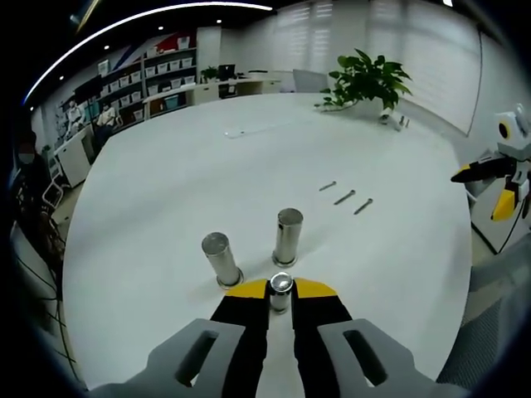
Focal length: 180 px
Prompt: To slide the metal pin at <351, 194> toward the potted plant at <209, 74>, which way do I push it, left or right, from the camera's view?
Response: Left.

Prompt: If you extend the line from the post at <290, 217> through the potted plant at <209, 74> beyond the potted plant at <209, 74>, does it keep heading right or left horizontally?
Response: Left.

